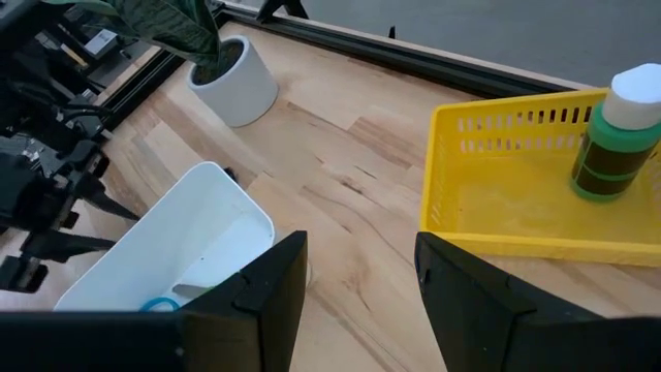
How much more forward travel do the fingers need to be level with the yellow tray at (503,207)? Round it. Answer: 15 centimeters
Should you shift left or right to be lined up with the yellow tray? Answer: right
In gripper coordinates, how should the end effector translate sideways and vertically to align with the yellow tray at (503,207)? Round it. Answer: 13 centimeters right, 5 centimeters down
